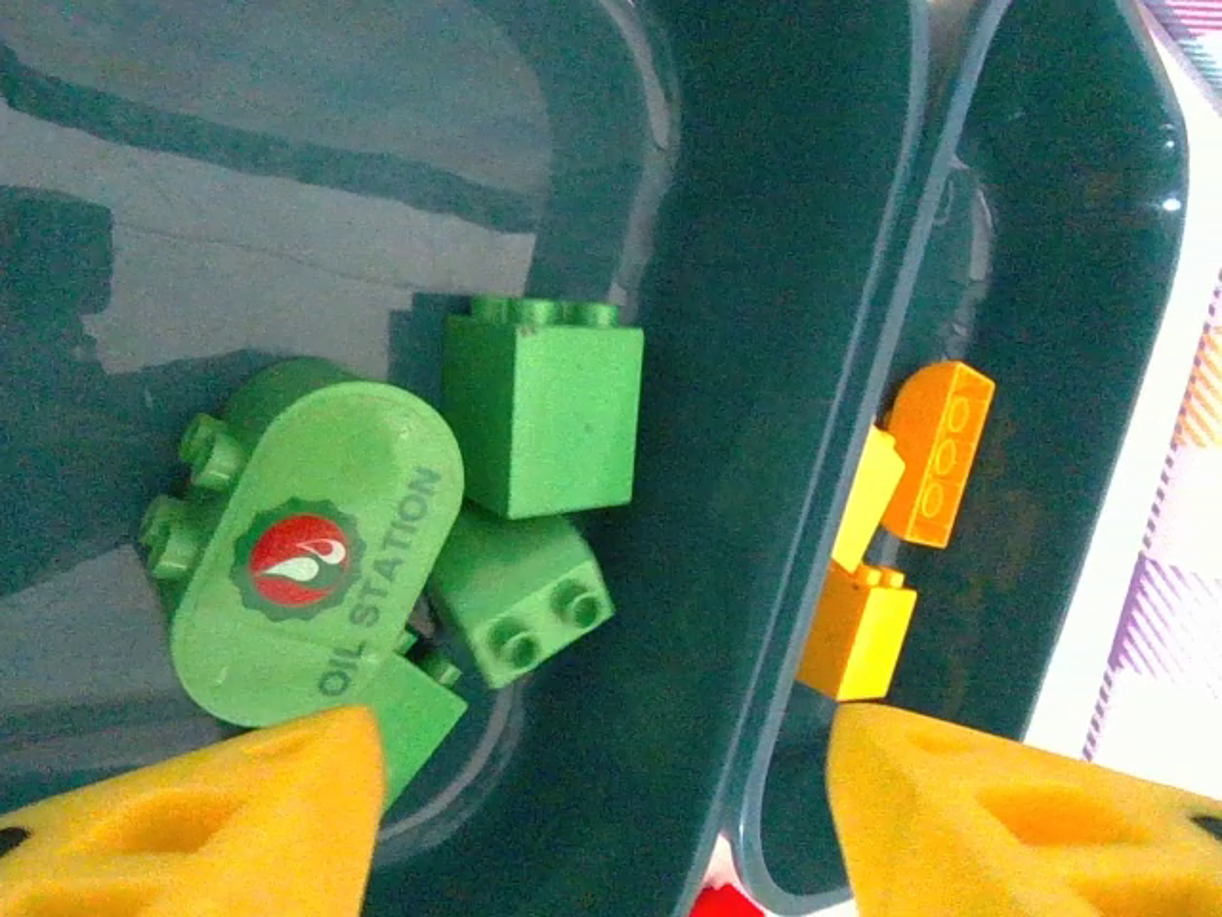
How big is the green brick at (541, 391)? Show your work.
Real size ≈ 4.2 cm
Edges: (536, 514), (545, 300)
Size in the image = √((545 - 536)² + (514 - 300)²) = 214 px
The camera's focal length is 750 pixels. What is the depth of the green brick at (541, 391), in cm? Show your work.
Depth = focal length · real size / size in the image = 750 · 4.2 / 214 = 14.7 cm
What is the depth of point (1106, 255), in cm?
25.6
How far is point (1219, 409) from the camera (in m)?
0.534
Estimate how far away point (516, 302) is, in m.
0.149
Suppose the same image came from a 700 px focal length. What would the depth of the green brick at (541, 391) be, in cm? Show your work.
Depth = focal length · real size / size in the image = 700 · 4.2 / 214 = 13.7 cm
